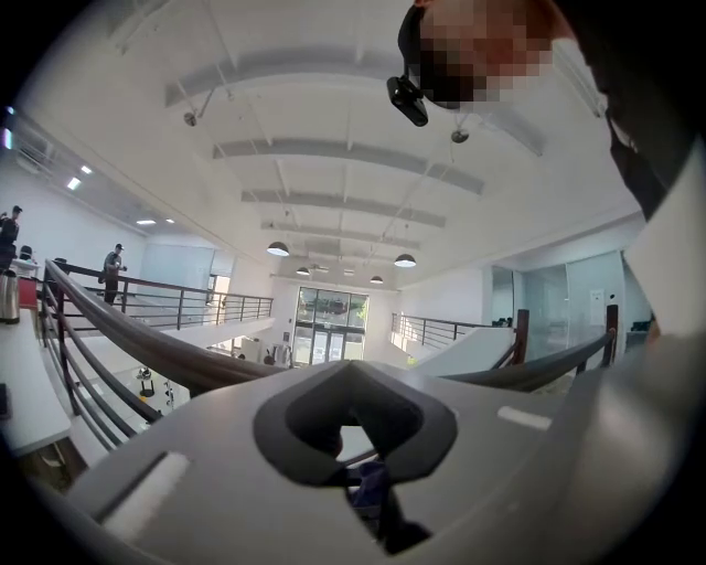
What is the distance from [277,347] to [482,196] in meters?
8.127

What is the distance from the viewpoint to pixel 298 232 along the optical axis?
4.798 m

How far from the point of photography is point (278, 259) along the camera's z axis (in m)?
6.725

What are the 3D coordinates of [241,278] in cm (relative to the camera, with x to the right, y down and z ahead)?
(-332.9, -9.3, 451.3)

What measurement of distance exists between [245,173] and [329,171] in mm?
1824

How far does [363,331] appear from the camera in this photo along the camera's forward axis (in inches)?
283.54

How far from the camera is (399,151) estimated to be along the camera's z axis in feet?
7.293

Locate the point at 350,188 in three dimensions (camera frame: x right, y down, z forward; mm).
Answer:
(-28, -1959, 3228)

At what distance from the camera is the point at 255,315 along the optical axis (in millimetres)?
5736

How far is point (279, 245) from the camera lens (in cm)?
324.0

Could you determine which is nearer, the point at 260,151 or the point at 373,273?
the point at 260,151

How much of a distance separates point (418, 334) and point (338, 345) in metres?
3.739

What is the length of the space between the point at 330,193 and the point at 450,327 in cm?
408.5

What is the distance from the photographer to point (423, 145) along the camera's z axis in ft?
6.606

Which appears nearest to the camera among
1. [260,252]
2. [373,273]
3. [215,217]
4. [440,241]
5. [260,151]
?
[260,151]

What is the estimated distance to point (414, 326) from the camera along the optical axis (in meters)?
5.186

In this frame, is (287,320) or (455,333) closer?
(455,333)
